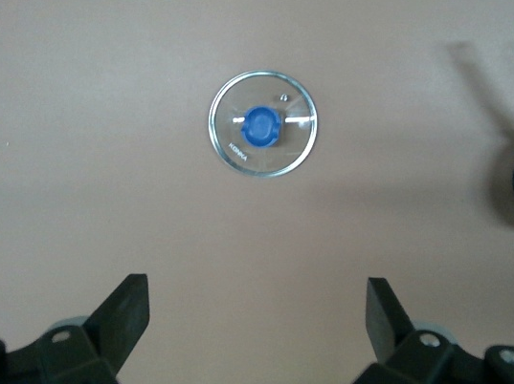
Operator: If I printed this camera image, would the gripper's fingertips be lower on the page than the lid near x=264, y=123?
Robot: yes
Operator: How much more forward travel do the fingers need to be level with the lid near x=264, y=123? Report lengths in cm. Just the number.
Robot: 39
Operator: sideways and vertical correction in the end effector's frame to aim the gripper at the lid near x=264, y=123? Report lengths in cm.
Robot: 2 left; 8 up
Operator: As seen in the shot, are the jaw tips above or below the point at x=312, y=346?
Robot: above
